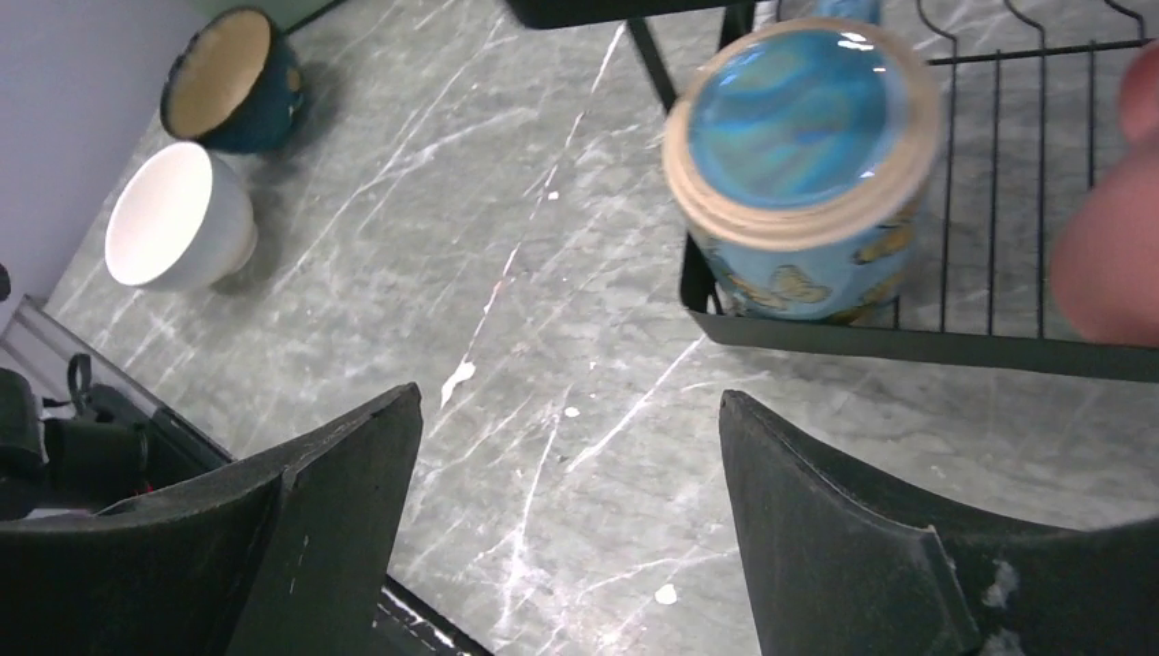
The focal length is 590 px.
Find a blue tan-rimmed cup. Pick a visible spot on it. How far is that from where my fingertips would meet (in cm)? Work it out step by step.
Where the fingertips would meet: pixel (567, 400), depth ≈ 14.9 cm
Blue tan-rimmed cup: pixel (802, 130), depth ≈ 18.1 cm
Forward = object depth - fingertip depth = 18.1 - 14.9 = 3.2 cm
Right of the fingertips ≈ 7.1 cm
Down from the fingertips ≈ -7.8 cm
Straight-line distance = √(forward² + right² + down²) = √(3.2² + 7.1² + (-7.8)²) = 11.0 cm
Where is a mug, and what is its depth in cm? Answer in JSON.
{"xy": [207, 219], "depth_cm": 42.2}
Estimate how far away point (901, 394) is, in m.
0.275
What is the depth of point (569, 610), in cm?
30.5
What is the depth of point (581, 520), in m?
0.317
